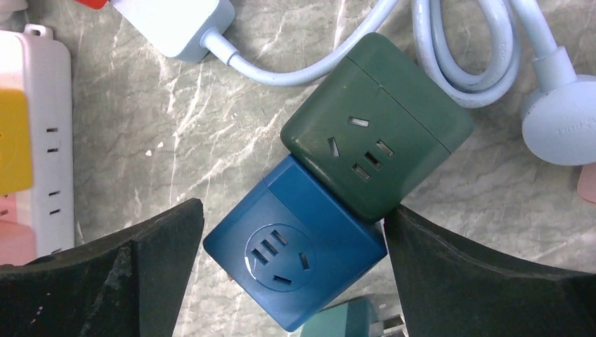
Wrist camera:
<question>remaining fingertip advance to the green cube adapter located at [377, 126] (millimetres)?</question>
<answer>~6 millimetres</answer>
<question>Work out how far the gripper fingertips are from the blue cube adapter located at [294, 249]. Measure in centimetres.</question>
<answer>~2.7 centimetres</answer>
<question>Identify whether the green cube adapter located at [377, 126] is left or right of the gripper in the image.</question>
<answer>Right</answer>
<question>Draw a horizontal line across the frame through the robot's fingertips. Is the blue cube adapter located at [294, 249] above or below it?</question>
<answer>Below</answer>
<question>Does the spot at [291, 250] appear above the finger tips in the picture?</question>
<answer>No</answer>
